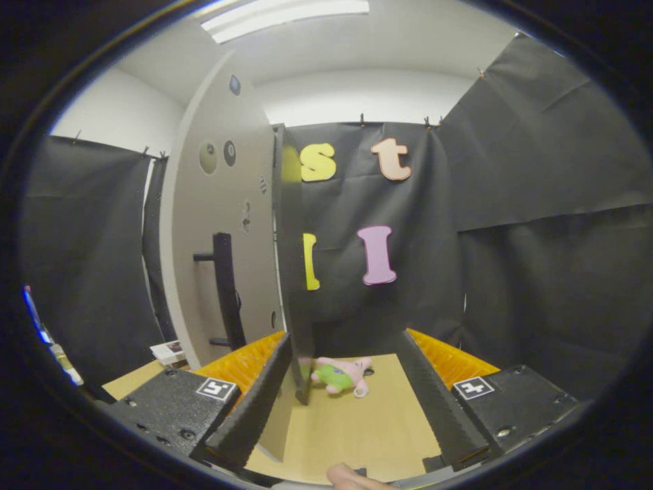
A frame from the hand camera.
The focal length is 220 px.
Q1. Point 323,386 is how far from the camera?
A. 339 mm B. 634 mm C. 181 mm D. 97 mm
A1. B.

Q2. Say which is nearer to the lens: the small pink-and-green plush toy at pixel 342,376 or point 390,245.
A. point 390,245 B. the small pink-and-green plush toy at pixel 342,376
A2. B.

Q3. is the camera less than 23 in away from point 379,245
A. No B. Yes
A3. A.

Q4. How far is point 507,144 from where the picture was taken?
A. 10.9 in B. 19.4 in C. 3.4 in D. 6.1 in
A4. B.

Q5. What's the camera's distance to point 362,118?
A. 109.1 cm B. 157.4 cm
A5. A.

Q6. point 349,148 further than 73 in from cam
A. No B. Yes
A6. A.

